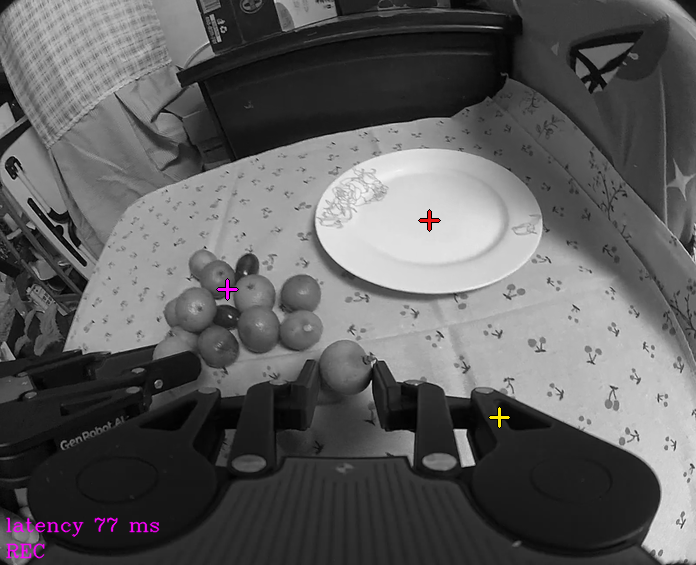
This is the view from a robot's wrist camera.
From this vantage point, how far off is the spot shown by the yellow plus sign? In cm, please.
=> 7.1 cm
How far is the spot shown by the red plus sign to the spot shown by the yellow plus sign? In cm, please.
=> 23.0 cm
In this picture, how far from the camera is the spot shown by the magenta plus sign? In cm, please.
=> 26.3 cm
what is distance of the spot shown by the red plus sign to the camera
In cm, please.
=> 27.7 cm
